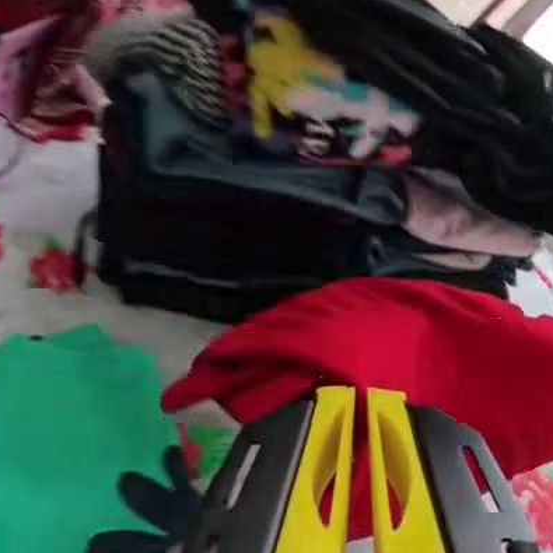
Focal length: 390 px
farther from camera: the spot at pixel (140, 417) or the spot at pixel (310, 186)?
(A) the spot at pixel (310, 186)
(B) the spot at pixel (140, 417)
Answer: A
How far is it from the spot at pixel (140, 417) over to the spot at pixel (381, 90)?
(A) 36.6 cm
(B) 65.0 cm
Answer: A
How far does the camera sit from the spot at pixel (319, 213)?
(A) 27.8 cm
(B) 46.5 cm
Answer: B
Depth estimate for the spot at pixel (244, 88), please.
(A) 67.8 cm
(B) 32.7 cm
Answer: B
